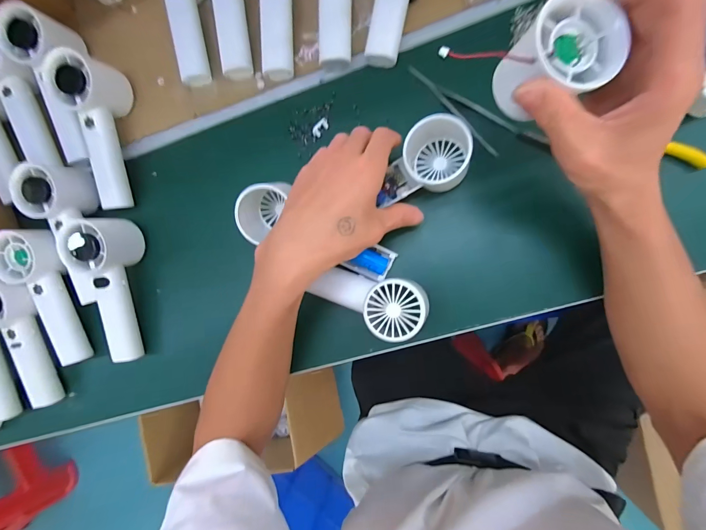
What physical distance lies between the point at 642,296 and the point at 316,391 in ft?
2.914

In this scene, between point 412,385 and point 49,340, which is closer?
point 49,340

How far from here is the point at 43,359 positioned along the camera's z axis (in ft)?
1.243

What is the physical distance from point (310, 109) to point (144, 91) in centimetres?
20.6

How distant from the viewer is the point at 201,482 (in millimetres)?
253

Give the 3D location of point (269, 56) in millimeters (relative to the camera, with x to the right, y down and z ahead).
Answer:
(-88, -219, 334)

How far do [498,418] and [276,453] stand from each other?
2.497 feet

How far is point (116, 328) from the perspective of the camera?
0.358 meters

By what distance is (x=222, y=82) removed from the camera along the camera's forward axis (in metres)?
0.358

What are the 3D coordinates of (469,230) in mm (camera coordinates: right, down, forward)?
(127, -37, 348)

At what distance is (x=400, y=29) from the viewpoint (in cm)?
31.7

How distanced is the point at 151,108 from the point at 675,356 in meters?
0.576

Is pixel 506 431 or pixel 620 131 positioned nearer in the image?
pixel 620 131

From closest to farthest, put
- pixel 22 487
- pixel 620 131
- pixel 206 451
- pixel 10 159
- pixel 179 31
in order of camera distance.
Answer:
pixel 620 131, pixel 206 451, pixel 179 31, pixel 10 159, pixel 22 487

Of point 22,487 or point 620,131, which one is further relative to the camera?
point 22,487

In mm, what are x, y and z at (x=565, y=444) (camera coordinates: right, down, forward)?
(290, 245, 434)

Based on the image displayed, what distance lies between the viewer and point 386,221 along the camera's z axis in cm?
26.9

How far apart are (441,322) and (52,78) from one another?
0.476 metres

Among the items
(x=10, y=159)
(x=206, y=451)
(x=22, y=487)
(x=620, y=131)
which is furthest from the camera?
(x=22, y=487)

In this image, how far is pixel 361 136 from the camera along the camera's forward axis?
0.268m

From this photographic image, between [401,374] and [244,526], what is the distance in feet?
1.054

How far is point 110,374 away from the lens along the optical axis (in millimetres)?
367

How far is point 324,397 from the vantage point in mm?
989
